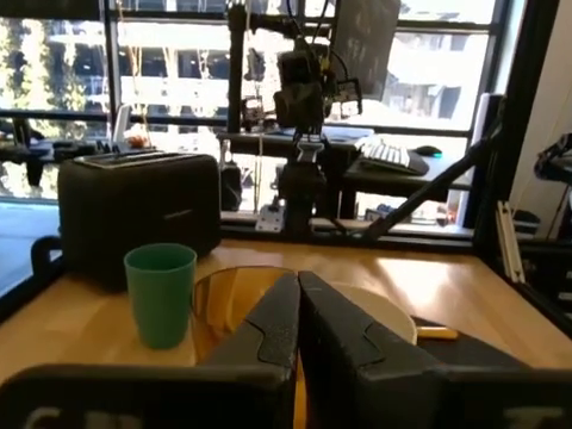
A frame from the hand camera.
- Report the depth value at point <468, 38>. Give it in metres.
= 3.20
- Depth check: is point <559, 130> in front of point <390, 278> from the camera's point of view? True or false?
= false
- What distance separates point <497, 269> from point <410, 327> in metres?
= 0.42
- Do you think point <410, 327> or point <541, 93> is closer to the camera?
= point <410, 327>
